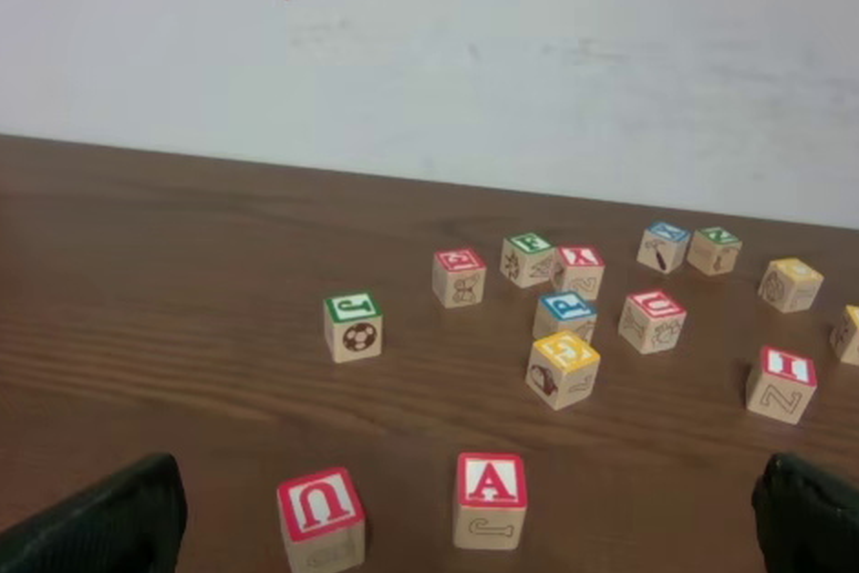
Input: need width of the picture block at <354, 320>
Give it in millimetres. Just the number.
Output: 34
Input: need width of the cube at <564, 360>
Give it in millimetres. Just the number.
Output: 47
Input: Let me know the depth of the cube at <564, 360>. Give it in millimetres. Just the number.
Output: 343
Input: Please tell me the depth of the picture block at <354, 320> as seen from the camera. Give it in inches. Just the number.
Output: 14.0
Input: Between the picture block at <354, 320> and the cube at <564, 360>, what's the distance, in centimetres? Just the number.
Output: 12.6
